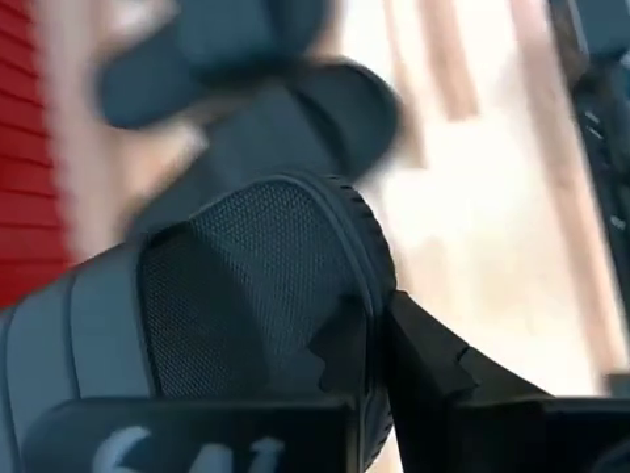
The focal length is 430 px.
### Say the depth of point (129, 20). (in m)
0.450 m

### Point (324, 252) and point (415, 289): which is further from the camera?
point (415, 289)

### Point (5, 100) vs point (605, 25), which is nearer the lens?
point (605, 25)

### What is the direct line distance between point (5, 100) and point (415, 289) (m)?
0.441 m

### Is it point (235, 284) or point (368, 293) that's farther from the camera?
point (235, 284)

